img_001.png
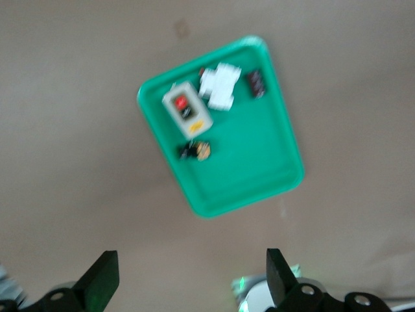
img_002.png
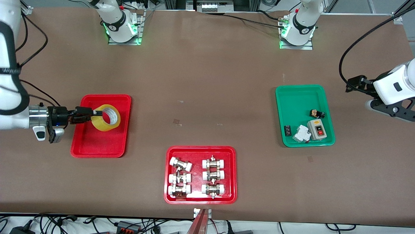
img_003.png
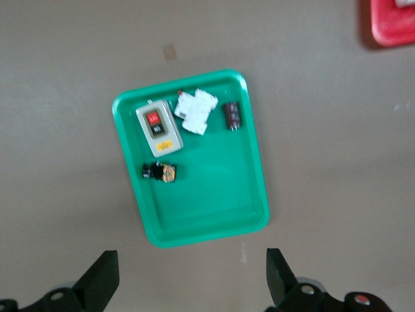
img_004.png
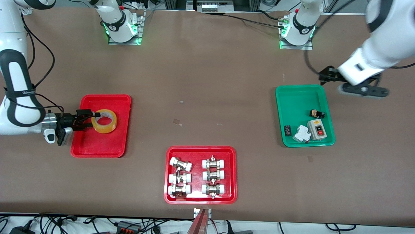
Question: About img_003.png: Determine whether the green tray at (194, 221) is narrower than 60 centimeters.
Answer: yes

